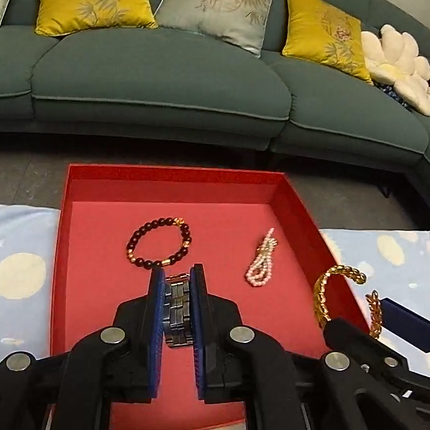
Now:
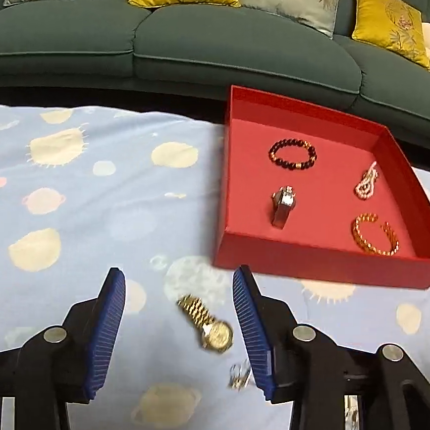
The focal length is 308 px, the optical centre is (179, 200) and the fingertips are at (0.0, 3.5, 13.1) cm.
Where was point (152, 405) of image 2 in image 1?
out of view
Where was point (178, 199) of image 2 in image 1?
[15, 346]
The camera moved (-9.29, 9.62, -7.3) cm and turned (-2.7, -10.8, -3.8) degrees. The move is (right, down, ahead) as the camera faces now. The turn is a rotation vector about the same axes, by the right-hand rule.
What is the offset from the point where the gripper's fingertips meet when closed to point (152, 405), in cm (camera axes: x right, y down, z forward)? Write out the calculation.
In image 1: out of view, so can't triangulate
Estimated depth ≈ 16.4 cm
Right of the camera ≈ -1.8 cm
Down from the camera ≈ 13.1 cm
Offset = (right, down, depth) - fingertips = (-1.8, 13.1, 16.4) - (0.0, 3.5, 13.1) = (-1.8, 9.6, 3.3) cm
Between the fingers? no
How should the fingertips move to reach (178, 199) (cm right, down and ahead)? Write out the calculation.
In image 1: (15, 346)
Lens distortion: too large to triangulate
Estimated depth ≈ 29.3 cm
Right of the camera = (x - centre x) × depth / focal length = (178 - 179) × 29.3 / 308 = -0.1 cm
Down from the camera = (y - centre y) × depth / focal length = (199 - 200) × 29.3 / 308 = -0.1 cm
Offset = (right, down, depth) - fingertips = (-0.1, -0.1, 29.3) - (0.0, 3.5, 13.1) = (-0.1, -3.6, 16.2) cm
Between the fingers? no
